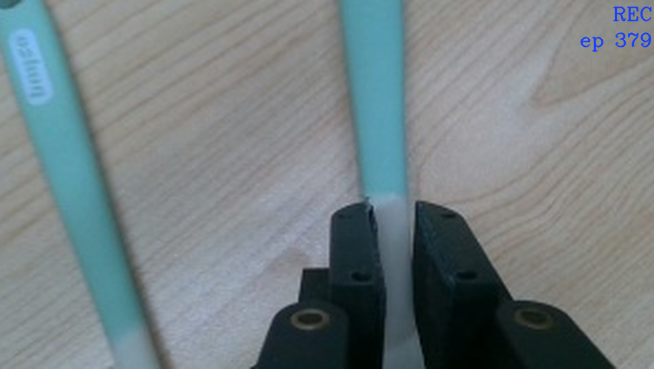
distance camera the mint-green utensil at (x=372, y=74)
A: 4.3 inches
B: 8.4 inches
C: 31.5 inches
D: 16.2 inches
A

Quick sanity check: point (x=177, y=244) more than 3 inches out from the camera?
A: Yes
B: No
A

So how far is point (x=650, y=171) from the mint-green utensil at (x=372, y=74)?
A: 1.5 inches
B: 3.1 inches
B

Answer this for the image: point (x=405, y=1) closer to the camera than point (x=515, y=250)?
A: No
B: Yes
A

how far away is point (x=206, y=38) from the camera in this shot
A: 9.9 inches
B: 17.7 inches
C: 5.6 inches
C

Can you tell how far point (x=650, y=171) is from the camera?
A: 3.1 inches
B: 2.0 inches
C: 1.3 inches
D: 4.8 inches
D

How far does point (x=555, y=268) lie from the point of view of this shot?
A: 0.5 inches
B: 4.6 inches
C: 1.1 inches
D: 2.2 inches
B

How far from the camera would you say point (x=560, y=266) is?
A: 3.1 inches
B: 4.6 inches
B

